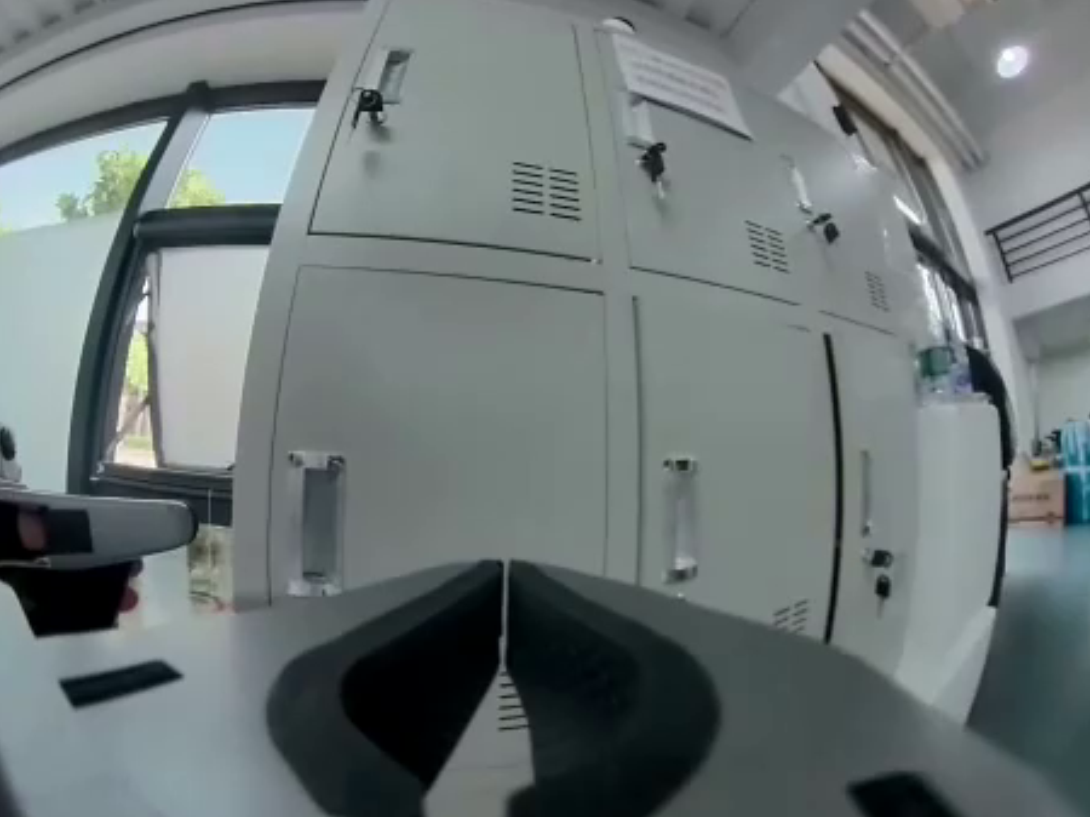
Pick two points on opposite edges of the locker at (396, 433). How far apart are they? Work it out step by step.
Actual size ≈ 25.5 cm
Opposite edges: (274, 433), (604, 433)
Size in pixels = 604 − 274 = 330 px
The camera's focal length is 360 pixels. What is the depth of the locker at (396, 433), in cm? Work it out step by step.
Depth = focal length × actual size ÷ size in pixels = 360 × 25.5 ÷ 330 = 27.8 cm
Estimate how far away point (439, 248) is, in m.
0.293
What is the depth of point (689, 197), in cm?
36.3
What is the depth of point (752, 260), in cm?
36.6
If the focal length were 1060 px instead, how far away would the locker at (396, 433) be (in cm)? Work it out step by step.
Depth = focal length × actual size ÷ size in pixels = 1060 × 25.5 ÷ 330 = 81.9 cm
